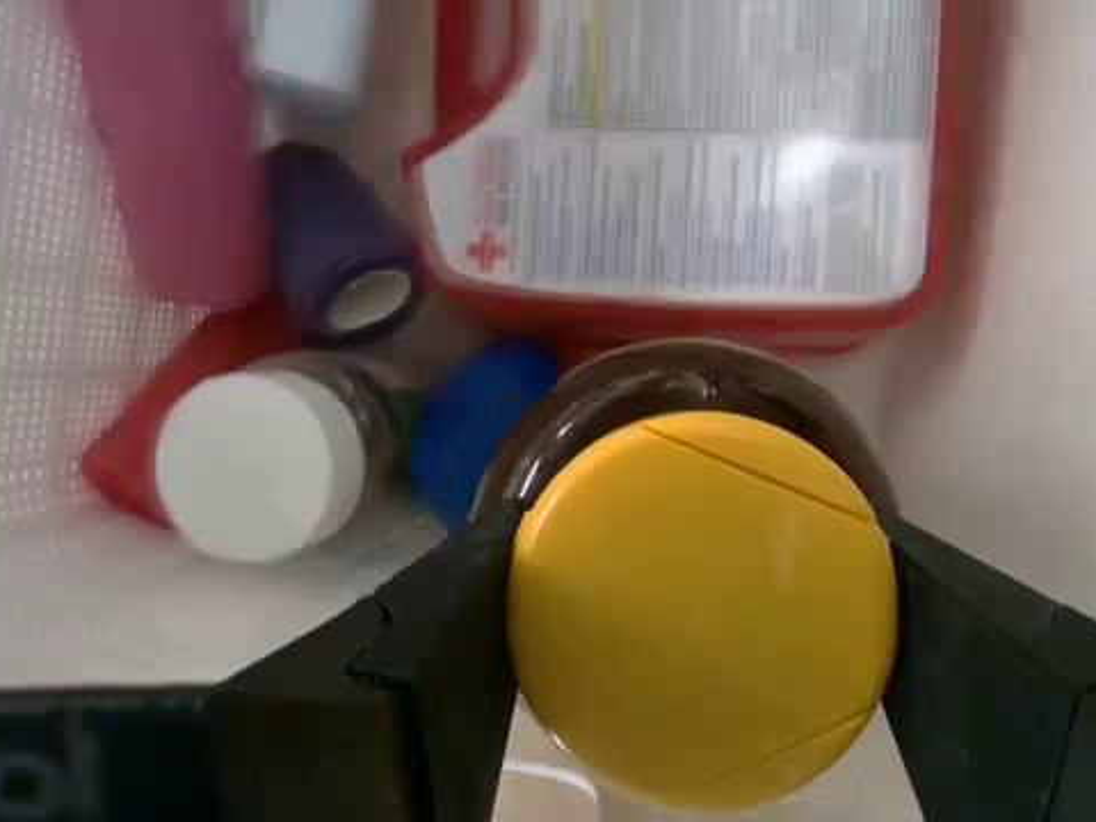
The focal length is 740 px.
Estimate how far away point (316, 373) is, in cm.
21.2
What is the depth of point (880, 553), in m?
0.089
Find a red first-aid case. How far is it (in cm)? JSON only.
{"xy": [485, 55], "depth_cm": 22.3}
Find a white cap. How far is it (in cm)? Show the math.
Pixel: (261, 453)
Endpoints: (156, 466), (366, 466)
Apparent span = 366 - 156 = 210 px
Actual span ≈ 5.7 cm
Depth = focal length · actual span / apparent span = 740 · 5.7 / 210 = 20.1 cm
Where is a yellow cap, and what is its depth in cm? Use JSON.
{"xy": [704, 581], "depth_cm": 8.9}
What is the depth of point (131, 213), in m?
0.227
